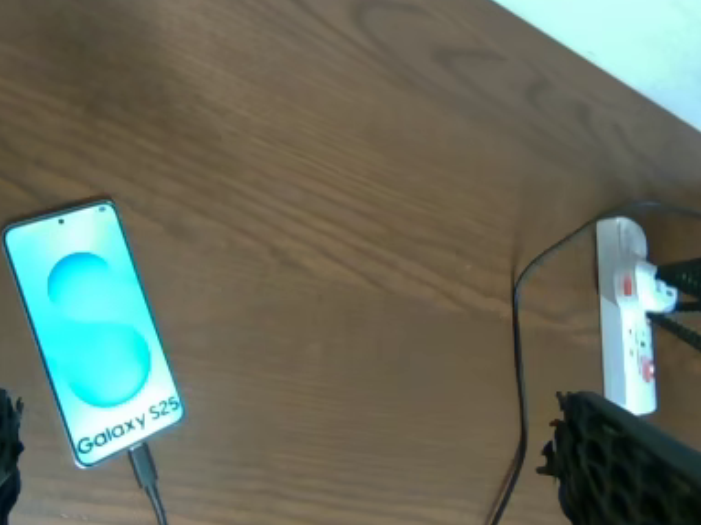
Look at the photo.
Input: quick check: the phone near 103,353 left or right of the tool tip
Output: The answer is left.
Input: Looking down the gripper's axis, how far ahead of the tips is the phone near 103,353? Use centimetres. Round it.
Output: That'd be 21 centimetres.
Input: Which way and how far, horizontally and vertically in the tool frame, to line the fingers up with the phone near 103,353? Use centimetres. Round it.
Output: It's 11 centimetres to the left and 16 centimetres down in the gripper's frame.
